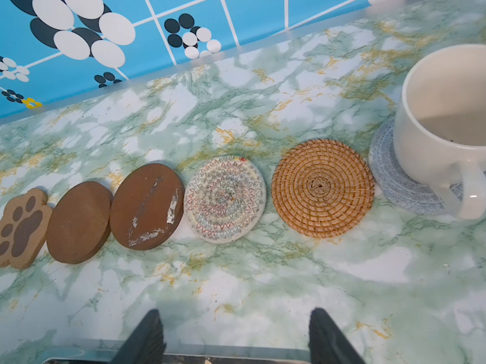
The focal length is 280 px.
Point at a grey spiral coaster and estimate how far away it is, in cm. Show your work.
Location: (388, 180)
Edges: (375, 134), (422, 213)
Apparent size = sqrt((422 - 375)^2 + (213 - 134)^2) = 92 px
Real size ≈ 9.0 cm
Distance = focal length * real size / apparent size = 280 * 9.0 / 92 = 27.4 cm
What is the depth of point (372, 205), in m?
0.283
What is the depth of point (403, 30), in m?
0.359
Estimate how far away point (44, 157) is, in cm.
49.6
